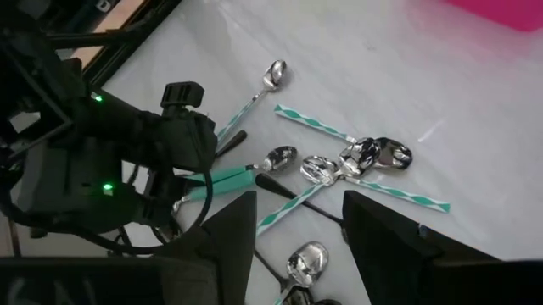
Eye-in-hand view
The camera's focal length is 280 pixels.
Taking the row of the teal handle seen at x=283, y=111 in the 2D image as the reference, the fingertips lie below it.
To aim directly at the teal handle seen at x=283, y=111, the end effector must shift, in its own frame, down.
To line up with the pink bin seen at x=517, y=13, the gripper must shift right.
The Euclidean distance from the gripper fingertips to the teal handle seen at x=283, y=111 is 0.310 m.
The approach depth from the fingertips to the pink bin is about 0.247 m.
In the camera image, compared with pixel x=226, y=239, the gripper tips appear higher.
